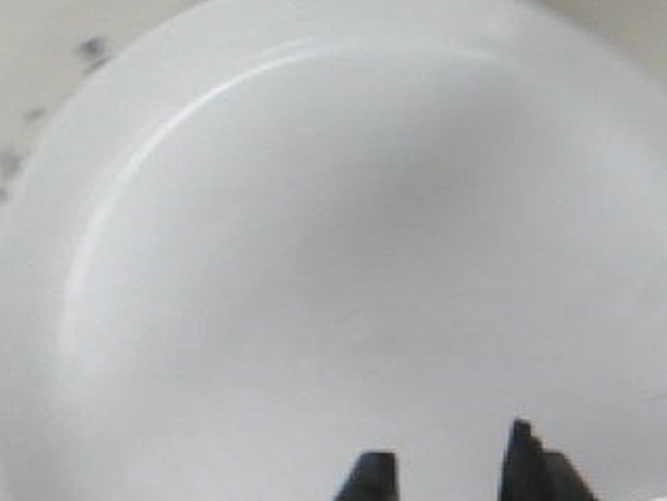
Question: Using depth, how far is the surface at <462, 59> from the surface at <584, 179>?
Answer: Roughly 1.6 inches

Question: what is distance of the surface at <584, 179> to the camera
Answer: Roughly 9.2 inches

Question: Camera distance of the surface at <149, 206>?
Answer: Roughly 10.1 inches

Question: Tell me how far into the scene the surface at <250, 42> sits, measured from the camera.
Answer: Roughly 9.7 inches

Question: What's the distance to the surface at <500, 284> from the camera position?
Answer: Roughly 9.4 inches

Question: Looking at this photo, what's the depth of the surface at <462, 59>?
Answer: Roughly 9.4 inches

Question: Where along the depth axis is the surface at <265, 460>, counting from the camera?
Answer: Roughly 9.8 inches

